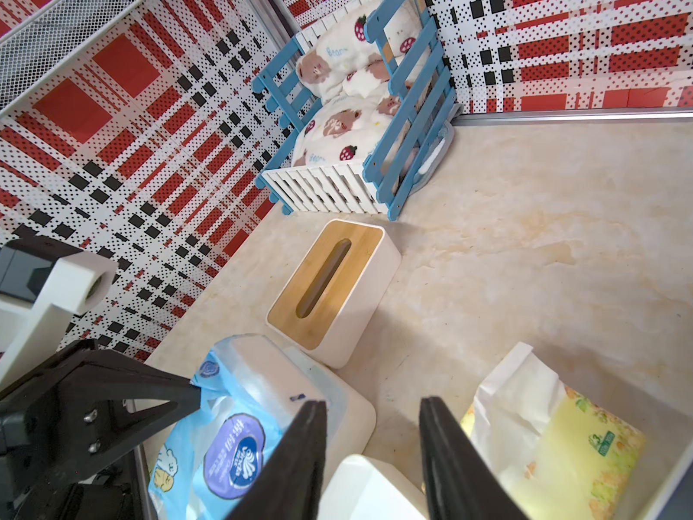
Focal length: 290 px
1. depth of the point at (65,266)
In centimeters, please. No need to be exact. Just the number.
19
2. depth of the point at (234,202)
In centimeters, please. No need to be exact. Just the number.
73
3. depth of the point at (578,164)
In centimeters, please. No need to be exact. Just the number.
34
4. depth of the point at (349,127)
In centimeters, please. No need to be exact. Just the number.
51
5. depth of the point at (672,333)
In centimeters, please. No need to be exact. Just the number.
22
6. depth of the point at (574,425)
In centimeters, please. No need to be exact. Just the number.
18
